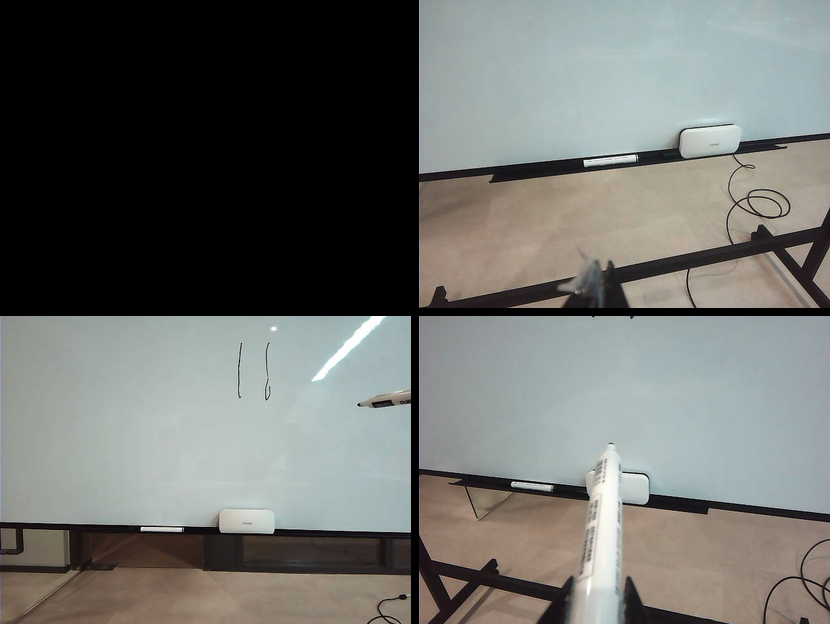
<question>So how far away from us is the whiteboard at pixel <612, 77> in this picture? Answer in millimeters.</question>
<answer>506mm</answer>
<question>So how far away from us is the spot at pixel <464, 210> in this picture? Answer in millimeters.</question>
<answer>1471mm</answer>
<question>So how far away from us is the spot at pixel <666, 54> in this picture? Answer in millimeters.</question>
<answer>509mm</answer>
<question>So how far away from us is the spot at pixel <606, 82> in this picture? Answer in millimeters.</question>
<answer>508mm</answer>
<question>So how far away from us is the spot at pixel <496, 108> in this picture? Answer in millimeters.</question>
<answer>486mm</answer>
